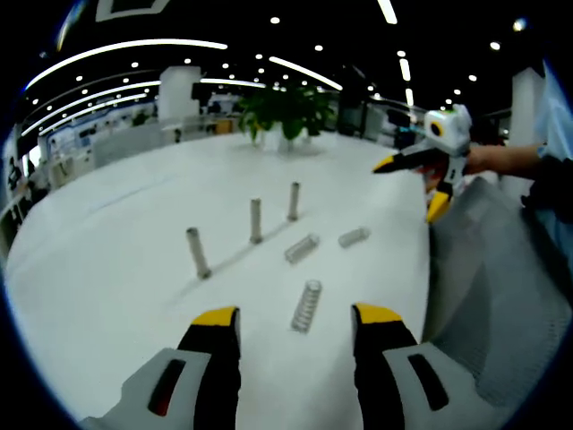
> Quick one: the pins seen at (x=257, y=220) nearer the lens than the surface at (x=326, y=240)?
yes
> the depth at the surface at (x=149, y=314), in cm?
Looks like 12.5 cm.
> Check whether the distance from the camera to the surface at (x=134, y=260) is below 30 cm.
yes
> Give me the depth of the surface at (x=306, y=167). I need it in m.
Roughly 0.559 m.
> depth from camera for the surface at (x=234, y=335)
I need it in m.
That's 0.080 m.
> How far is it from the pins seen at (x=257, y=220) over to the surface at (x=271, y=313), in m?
Roughly 0.109 m in a straight line.
